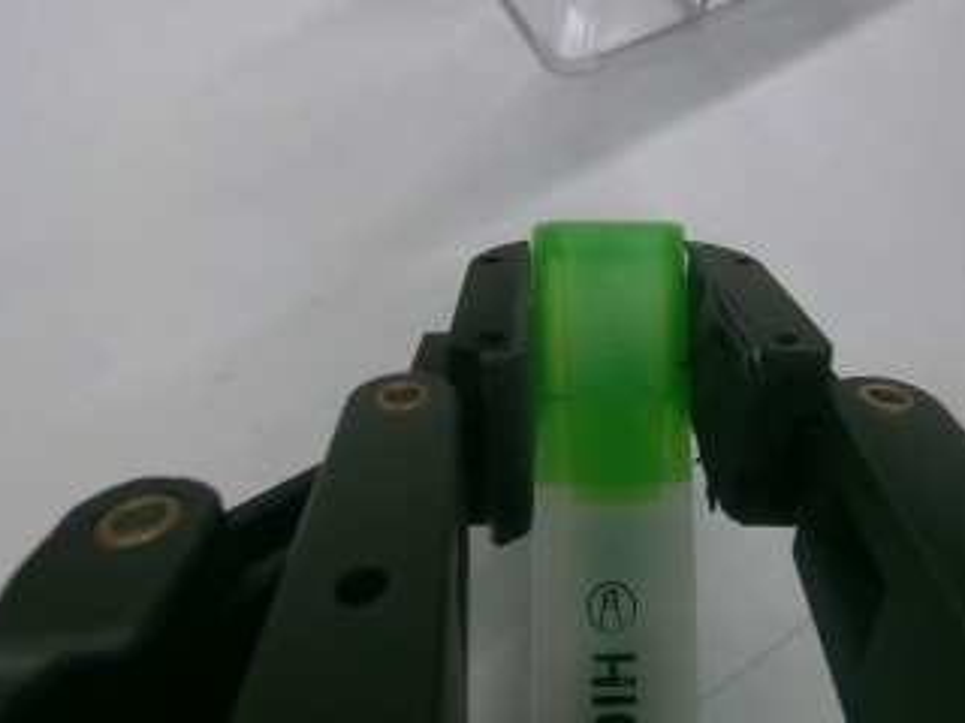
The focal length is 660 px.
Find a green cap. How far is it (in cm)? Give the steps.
Location: (610, 293)
Endpoints: (612, 224), (612, 501)
Span in pixels = 501 - 224 = 277 px
Physical span: about 4.1 cm
Distance from the camera = focal length * physical span / span in pixels = 660 * 4.1 / 277 = 9.8 cm
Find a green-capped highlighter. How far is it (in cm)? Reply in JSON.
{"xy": [613, 588], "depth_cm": 9.1}
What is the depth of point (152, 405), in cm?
12.6
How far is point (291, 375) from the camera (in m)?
0.131
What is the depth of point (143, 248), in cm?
13.5
